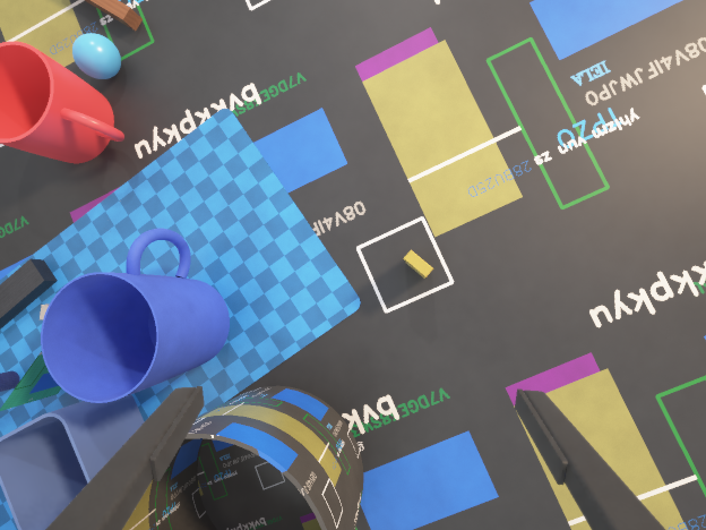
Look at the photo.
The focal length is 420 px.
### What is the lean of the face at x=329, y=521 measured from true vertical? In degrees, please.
1 deg

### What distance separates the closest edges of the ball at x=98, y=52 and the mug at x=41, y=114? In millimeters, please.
7 mm

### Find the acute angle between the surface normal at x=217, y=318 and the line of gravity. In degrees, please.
87 deg

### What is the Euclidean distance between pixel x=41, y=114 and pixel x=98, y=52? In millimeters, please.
106 mm

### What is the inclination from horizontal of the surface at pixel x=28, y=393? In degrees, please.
90 deg

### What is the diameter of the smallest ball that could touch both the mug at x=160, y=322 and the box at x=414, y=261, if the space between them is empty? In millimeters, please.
182 mm

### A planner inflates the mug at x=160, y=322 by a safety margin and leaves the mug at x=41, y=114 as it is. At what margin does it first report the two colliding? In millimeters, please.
117 mm

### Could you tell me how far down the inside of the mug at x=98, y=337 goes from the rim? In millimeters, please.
120 mm

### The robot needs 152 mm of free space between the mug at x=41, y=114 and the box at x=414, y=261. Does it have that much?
yes

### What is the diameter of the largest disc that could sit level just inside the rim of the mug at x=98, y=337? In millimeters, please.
92 mm

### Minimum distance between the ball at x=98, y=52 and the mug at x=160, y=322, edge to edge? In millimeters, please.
199 mm

